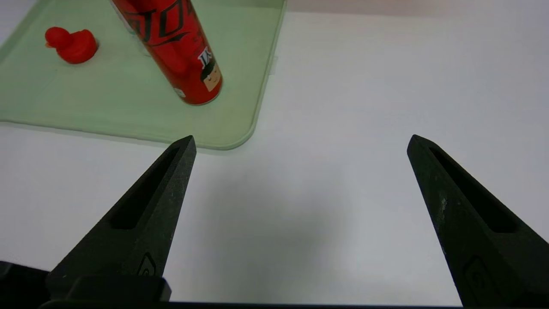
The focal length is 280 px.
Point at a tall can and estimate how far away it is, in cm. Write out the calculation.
Pixel: (171, 47)
Edge pixels: (152, 57), (199, 21)
Size in the image = sqrt((199 - 152)^2 + (57 - 21)^2) = 59 px
Real size ≈ 5.3 cm
Distance = focal length * real size / size in the image = 280 * 5.3 / 59 = 25.2 cm
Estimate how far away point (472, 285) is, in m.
0.07
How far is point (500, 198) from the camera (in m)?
0.25
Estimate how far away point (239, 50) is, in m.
0.35
